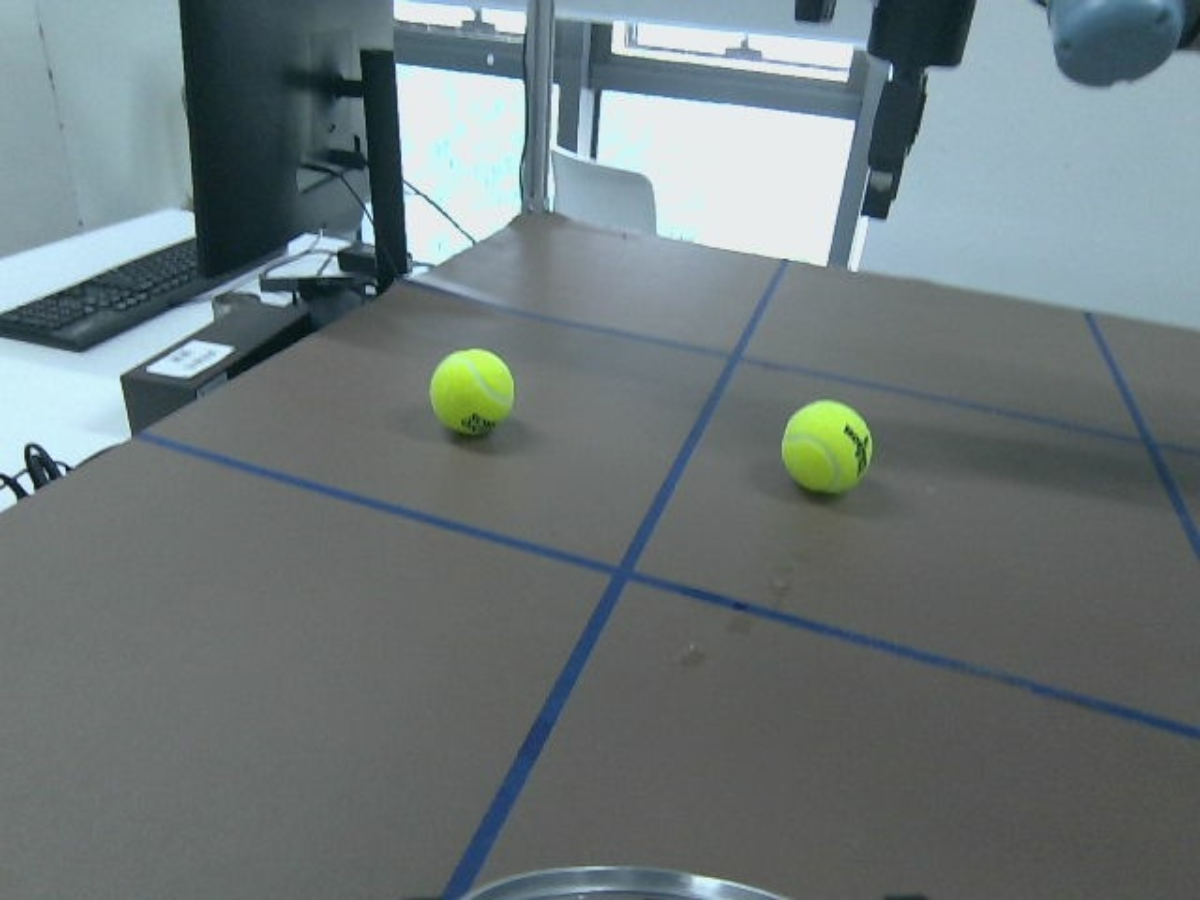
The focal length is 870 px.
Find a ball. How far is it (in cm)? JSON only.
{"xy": [473, 389], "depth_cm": 73.5}
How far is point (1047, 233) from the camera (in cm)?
173.5
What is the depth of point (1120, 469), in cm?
80.8
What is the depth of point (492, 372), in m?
0.74
